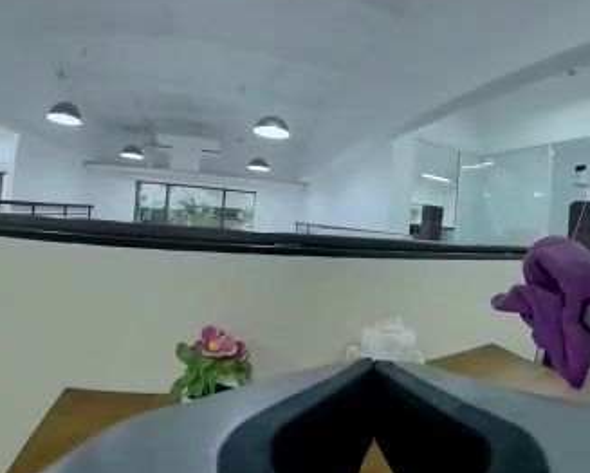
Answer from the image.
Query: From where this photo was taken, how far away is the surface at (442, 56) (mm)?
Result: ~2040 mm.
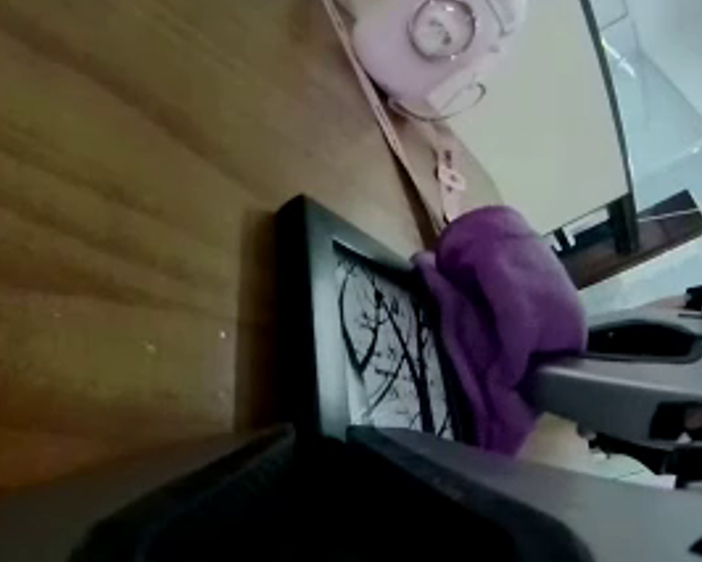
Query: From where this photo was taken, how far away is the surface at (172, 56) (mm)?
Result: ~137 mm.
